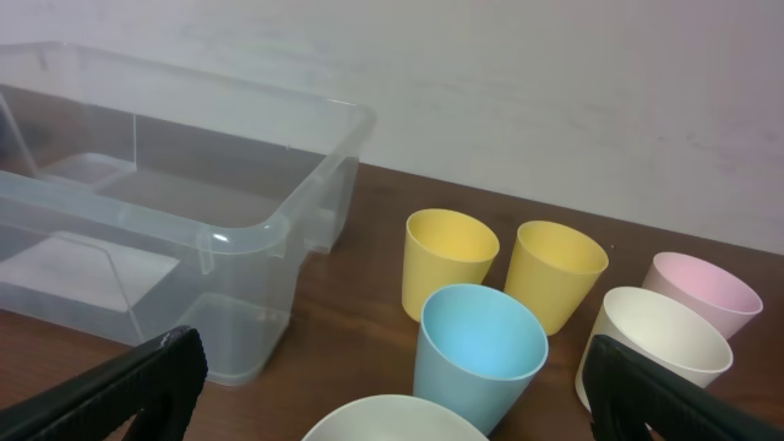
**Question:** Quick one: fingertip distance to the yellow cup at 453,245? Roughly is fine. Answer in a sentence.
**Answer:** Distance is 27 cm.

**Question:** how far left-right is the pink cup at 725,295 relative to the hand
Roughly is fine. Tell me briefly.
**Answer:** Just about 28 cm to the right.

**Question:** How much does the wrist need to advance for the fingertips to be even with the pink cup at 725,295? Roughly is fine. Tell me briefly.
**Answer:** Around 21 cm to go.

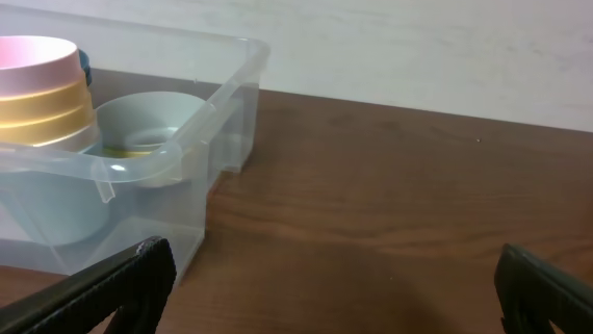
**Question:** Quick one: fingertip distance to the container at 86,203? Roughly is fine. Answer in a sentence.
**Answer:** Distance is 17 cm.

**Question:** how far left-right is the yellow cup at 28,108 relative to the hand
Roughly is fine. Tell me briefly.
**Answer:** Just about 19 cm to the left.

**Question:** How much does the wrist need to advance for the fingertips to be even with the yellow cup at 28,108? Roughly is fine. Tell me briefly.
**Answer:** Around 12 cm to go.

